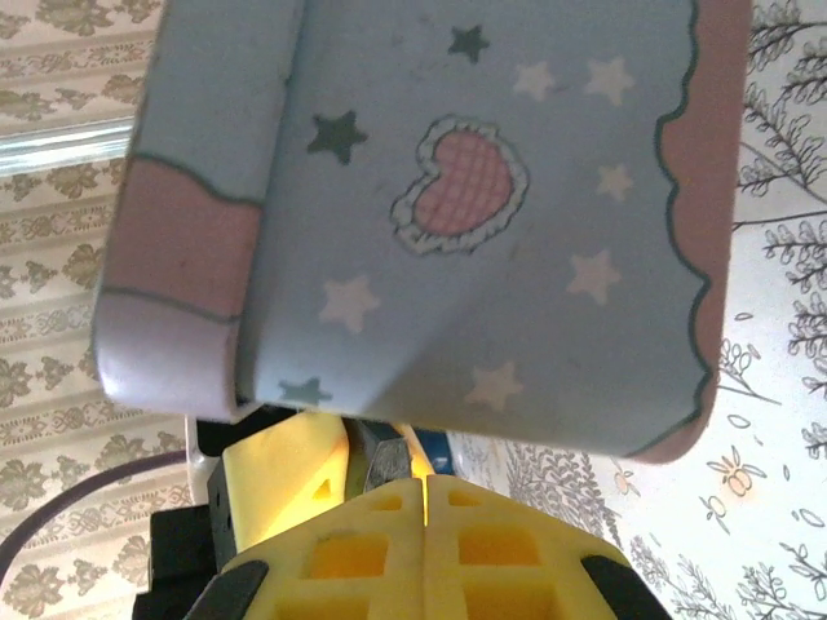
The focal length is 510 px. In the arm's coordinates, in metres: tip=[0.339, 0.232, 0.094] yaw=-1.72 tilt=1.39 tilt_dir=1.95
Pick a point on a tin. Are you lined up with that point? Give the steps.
Tin: at (452, 220)
Going straight down, the gripper lands at: (803, 407)
Gap right in the picture ≈ -0.019 m
Gap up in the picture ≈ 0.052 m
Picture right, in the arm's axes = (cos(yaw), sin(yaw)) = (cos(-1.72), sin(-1.72)) = (-0.149, -0.989)
Picture up, in the arm's axes = (-sin(yaw), cos(yaw)) = (0.989, -0.149)
Move = gap right × picture right + gap up × picture up = -0.019 × (-0.149, -0.989) + 0.052 × (0.989, -0.149) = (0.054, 0.011) m
Target = tip + move = (0.339, 0.232) + (0.054, 0.011) = (0.393, 0.243) m
Distance to move = √(0.054² + 0.011²) = 0.055 m
Lined up (within 0.02 m)? 0.055 ≥ 0.02, so no
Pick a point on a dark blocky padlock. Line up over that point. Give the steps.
Dark blocky padlock: at (385, 460)
Going straight down, the gripper lands at: (803, 407)
Gap right in the picture ≈ -0.016 m
Gap up in the picture ≈ -0.020 m
Picture right, in the arm's axes = (cos(yaw), sin(yaw)) = (cos(-1.72), sin(-1.72)) = (-0.149, -0.989)
Picture up, in the arm's axes = (-sin(yaw), cos(yaw)) = (0.989, -0.149)
Move = gap right × picture right + gap up × picture up = -0.016 × (-0.149, -0.989) + (-0.020) × (0.989, -0.149) = (-0.017, 0.019) m
Target = tip + move = (0.339, 0.232) + (-0.017, 0.019) = (0.322, 0.251) m
Distance to move = √((-0.017)² + 0.019²) = 0.025 m
Lined up before moving (within 0.02 m)? 0.025 ≥ 0.02, so no
